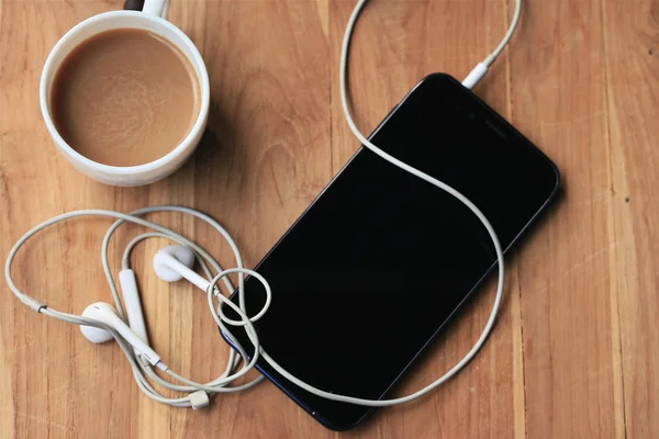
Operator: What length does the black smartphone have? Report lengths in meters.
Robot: 0.16
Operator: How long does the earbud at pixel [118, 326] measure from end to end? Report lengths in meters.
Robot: 0.04
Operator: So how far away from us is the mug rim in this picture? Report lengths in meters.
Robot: 0.41
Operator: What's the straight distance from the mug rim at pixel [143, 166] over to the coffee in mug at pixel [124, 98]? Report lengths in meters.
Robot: 0.03
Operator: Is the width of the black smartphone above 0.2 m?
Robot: No.
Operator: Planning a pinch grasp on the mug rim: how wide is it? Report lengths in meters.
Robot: 0.07
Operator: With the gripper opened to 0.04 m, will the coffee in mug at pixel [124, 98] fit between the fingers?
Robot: No.
